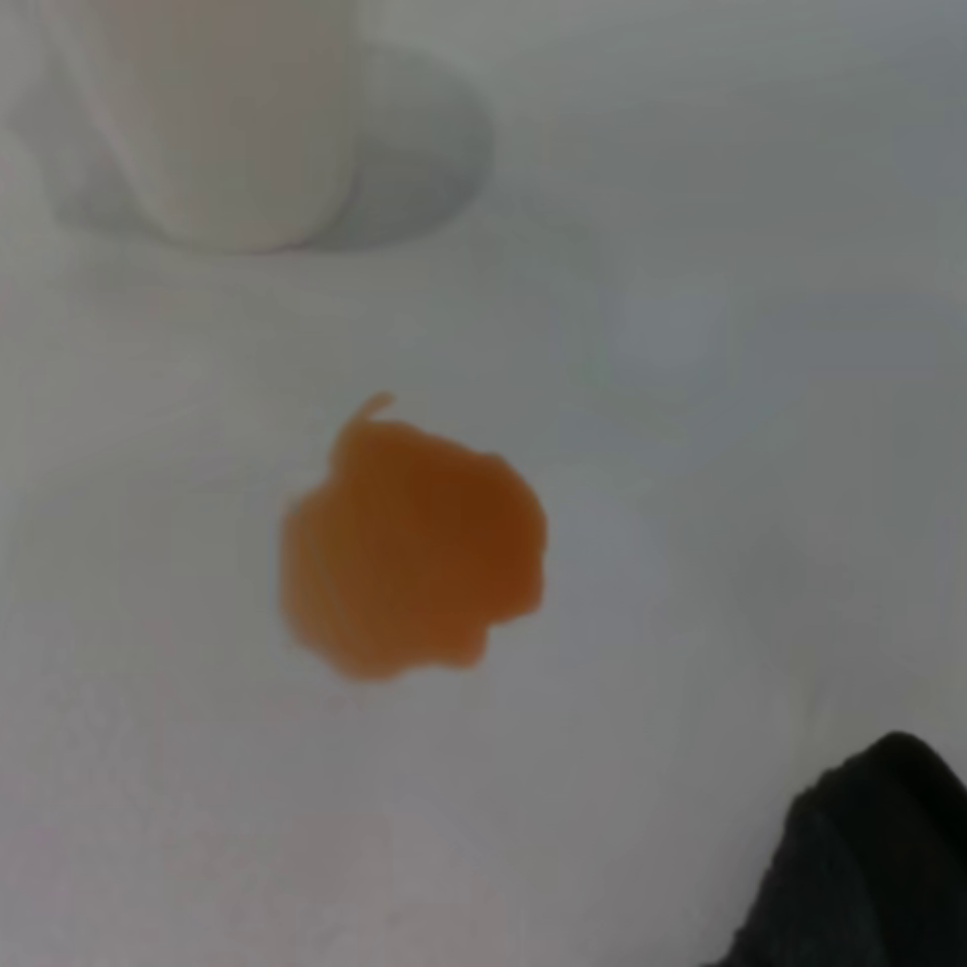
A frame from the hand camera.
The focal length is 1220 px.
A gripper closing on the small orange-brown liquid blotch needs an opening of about 5 cm.
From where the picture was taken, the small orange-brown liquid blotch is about 25 cm away.
